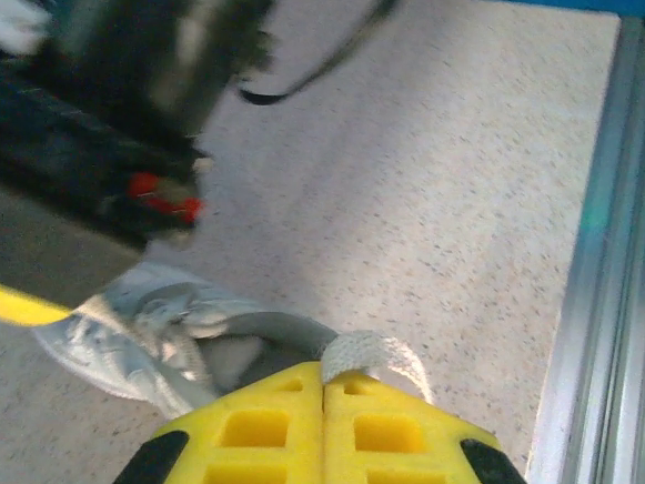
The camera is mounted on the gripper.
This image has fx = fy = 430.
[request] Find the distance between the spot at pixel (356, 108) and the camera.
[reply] Around 0.442 m
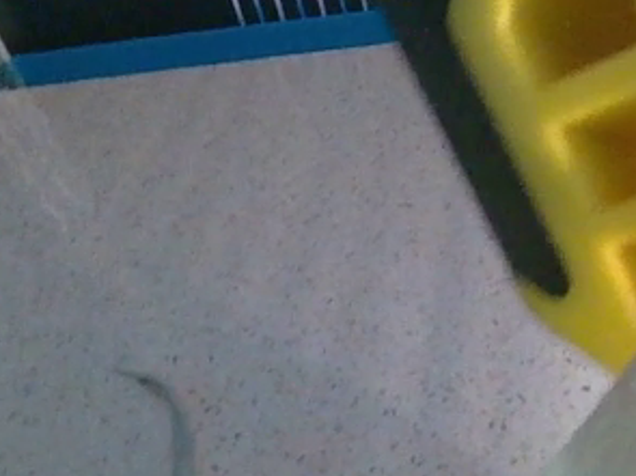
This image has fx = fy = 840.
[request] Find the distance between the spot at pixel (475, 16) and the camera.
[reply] Around 0.065 m
